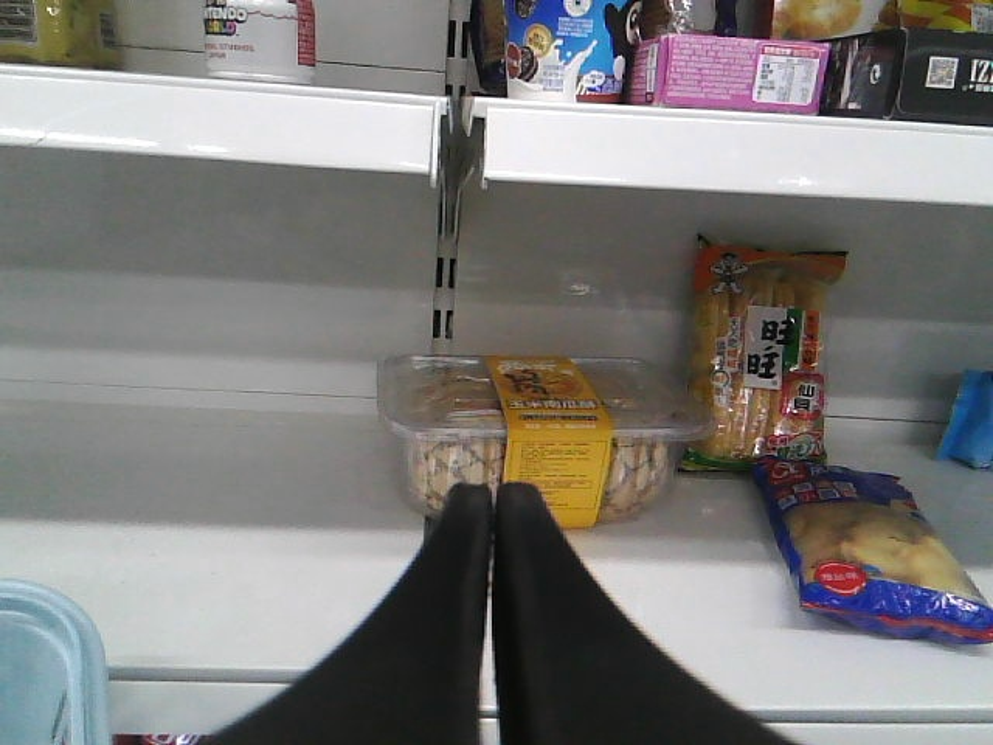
Query: In the hand cam, gripper up or down to aim squarely at the blue snack tub at x=53, y=666?
Result: Down.
Query: Which way should I jog the tool to line it up with the pink box at x=688, y=70, left or right?
Result: Right.
Query: Does reaching the blue snack tub at x=53, y=666 mean moving the hand left or right?
Result: Left.
Query: To have my jaws aim straight at the pink box at x=688, y=70, which way in my camera view: up or down?
Result: Up.
